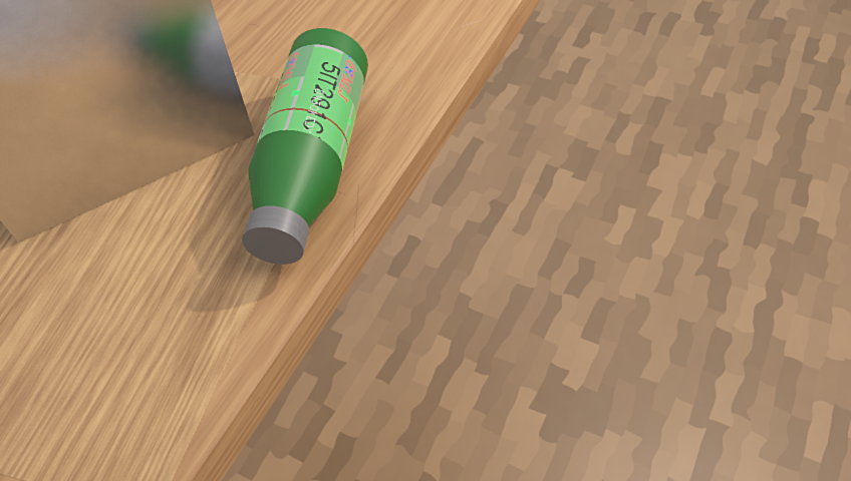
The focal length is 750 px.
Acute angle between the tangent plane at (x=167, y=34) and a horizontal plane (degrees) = 90
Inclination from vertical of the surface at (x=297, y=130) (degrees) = 81
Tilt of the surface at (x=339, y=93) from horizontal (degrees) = 48
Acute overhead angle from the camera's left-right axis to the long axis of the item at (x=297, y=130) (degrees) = 83
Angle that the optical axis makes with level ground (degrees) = 53
